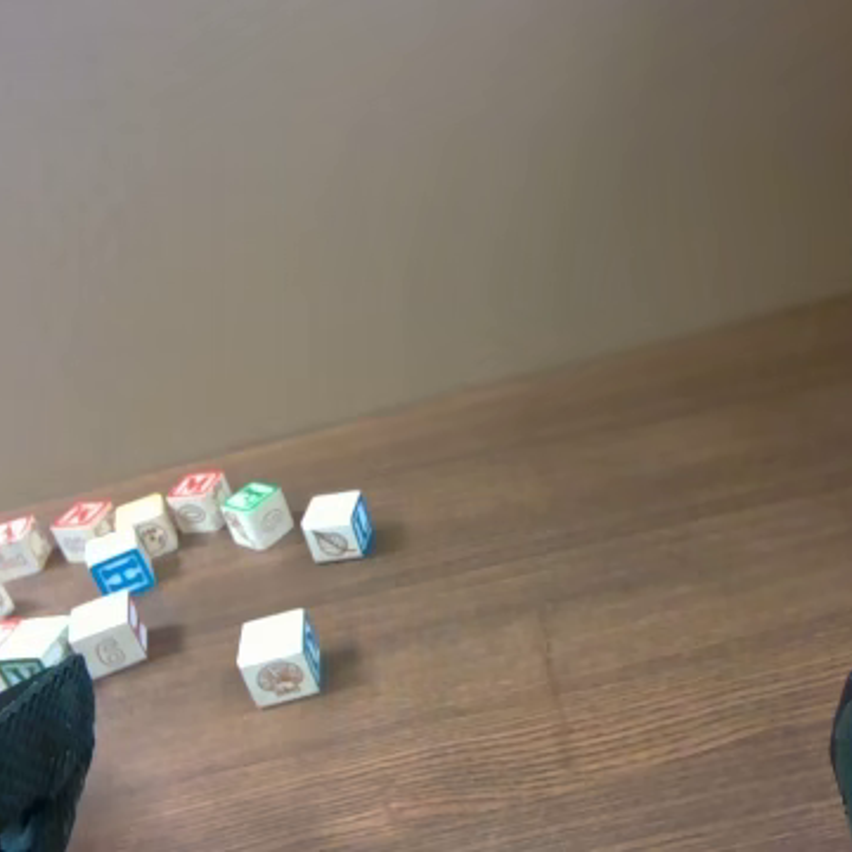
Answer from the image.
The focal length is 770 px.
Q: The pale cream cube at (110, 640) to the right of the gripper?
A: no
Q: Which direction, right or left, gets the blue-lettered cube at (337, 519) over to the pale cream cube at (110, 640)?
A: left
